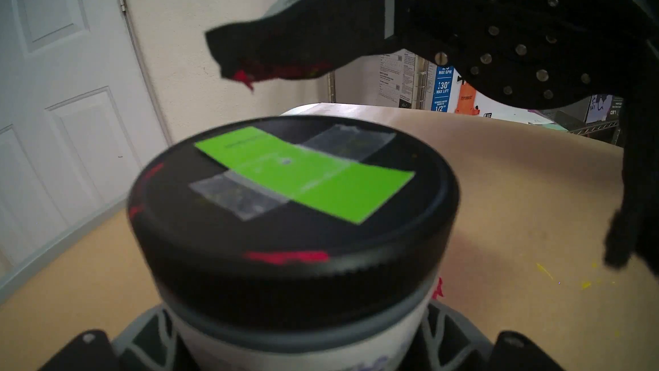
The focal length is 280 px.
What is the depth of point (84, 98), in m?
0.728
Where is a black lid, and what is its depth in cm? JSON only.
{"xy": [293, 267], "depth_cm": 4.3}
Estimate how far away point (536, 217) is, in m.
0.158
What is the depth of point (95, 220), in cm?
18.6
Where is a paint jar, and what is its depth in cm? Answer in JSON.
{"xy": [233, 236], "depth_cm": 4.8}
